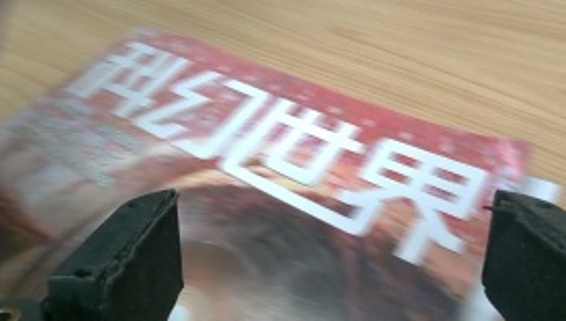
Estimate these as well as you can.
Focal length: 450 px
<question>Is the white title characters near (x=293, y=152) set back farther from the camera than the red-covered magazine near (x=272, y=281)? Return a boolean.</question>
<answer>True</answer>
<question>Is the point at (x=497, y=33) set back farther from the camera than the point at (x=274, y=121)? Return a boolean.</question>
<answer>True</answer>
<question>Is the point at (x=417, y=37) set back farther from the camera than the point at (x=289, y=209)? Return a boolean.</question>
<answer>True</answer>
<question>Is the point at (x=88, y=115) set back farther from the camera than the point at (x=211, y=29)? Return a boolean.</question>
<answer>False</answer>
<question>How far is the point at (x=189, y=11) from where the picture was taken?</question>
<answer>10.7 inches</answer>
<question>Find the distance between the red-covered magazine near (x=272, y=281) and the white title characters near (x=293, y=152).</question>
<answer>1.9 inches</answer>
